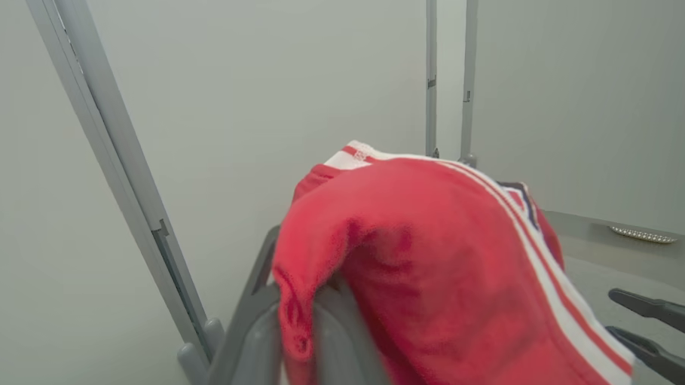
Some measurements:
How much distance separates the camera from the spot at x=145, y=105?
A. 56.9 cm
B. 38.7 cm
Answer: A
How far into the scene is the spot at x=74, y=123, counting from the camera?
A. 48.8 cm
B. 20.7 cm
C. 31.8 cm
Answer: A
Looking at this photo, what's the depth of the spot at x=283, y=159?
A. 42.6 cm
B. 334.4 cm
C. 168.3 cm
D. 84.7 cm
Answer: D
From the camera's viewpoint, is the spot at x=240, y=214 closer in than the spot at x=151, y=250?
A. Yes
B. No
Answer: B
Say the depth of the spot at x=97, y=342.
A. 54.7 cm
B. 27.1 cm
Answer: A
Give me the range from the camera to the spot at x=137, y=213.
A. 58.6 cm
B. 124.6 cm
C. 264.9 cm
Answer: A
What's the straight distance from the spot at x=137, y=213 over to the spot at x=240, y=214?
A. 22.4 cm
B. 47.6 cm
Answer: A
